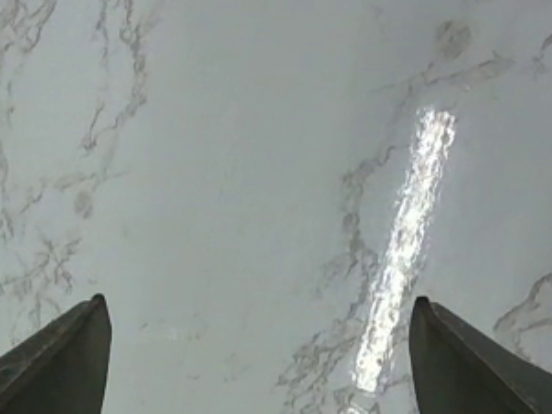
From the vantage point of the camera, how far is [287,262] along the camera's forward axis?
0.292 meters

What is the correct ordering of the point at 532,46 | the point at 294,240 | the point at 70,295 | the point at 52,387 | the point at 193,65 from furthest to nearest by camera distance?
1. the point at 70,295
2. the point at 193,65
3. the point at 294,240
4. the point at 532,46
5. the point at 52,387

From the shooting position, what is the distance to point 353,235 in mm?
276

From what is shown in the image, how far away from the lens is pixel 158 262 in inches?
12.94

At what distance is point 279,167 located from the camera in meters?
0.291

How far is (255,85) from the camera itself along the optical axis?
295 millimetres

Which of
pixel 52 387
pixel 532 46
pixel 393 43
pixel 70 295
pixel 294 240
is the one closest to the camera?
pixel 52 387

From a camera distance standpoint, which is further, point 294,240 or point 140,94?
point 140,94

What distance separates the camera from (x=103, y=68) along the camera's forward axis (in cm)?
34.0

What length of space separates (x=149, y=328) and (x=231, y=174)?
3.41 inches

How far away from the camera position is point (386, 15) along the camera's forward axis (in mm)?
264

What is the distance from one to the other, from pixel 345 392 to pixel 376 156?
0.306 ft

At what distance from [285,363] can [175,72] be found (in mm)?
135

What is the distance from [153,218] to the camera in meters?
0.329

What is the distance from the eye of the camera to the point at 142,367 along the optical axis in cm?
33.8

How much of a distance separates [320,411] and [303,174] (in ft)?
0.313

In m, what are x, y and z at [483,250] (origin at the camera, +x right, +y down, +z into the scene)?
(0.072, 0.015, 0.249)

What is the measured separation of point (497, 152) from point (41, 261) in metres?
0.239

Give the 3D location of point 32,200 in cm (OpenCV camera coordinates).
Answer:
(-12.8, -0.3, 37.3)

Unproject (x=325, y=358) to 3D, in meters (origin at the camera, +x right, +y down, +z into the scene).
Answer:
(0.020, 0.060, 0.285)

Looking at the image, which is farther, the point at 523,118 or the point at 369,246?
the point at 369,246

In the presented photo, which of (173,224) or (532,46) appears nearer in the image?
(532,46)

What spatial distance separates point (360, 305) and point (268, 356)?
0.162 ft
